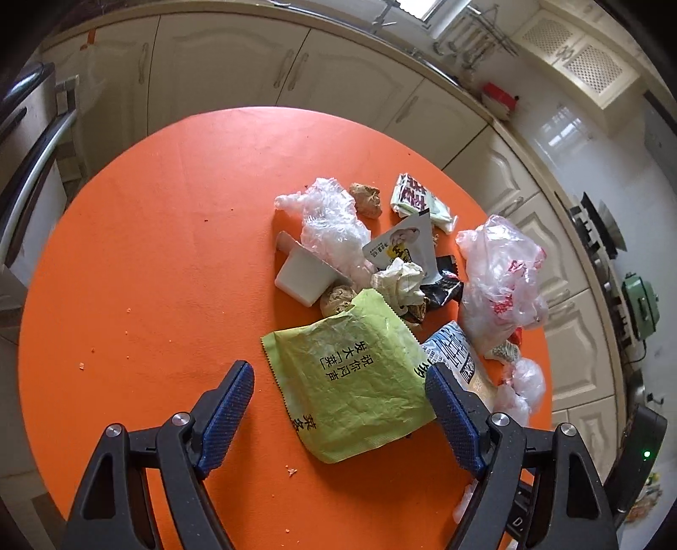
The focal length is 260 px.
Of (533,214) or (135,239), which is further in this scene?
(533,214)

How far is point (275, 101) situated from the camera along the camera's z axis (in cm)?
65.4

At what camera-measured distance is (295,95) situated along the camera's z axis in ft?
2.13

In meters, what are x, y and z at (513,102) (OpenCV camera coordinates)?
(1.074, -1.190, 1.009)

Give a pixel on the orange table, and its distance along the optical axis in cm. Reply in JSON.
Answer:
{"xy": [169, 254], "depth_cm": 16.4}

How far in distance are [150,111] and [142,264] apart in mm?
800

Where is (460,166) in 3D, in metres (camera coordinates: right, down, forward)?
(0.572, -0.605, 1.033)

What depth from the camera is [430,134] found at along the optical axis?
90.4 centimetres

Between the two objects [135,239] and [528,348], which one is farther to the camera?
[528,348]

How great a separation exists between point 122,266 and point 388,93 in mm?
927

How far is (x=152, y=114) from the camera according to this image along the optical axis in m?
0.52

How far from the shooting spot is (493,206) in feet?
3.03

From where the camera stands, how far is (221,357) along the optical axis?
0.499 ft

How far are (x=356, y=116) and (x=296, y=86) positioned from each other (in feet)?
0.83

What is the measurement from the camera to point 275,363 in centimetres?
16.0

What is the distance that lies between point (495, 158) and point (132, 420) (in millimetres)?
1274

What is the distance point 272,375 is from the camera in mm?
161

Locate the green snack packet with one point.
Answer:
(351,381)

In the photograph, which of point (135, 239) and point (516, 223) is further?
point (516, 223)
